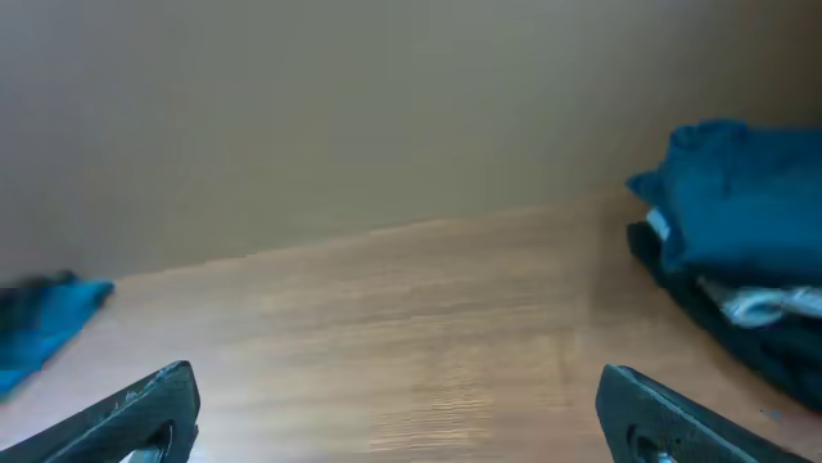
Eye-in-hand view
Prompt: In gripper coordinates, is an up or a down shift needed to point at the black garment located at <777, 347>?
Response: down

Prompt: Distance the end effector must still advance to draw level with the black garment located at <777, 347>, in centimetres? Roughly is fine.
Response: 14 cm

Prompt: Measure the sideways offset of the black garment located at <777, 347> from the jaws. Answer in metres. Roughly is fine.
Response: 0.24 m to the right

